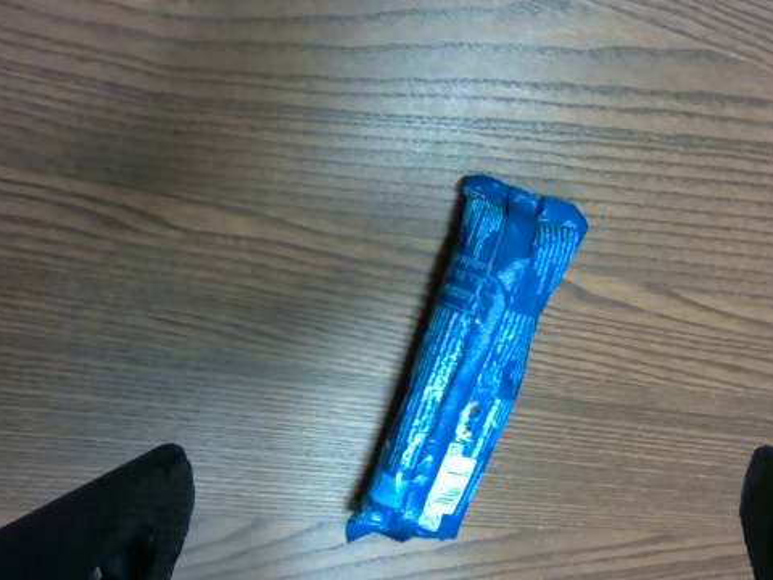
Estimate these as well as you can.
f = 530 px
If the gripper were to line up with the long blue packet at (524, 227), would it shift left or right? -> Right
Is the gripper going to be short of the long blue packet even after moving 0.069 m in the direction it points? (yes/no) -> Yes
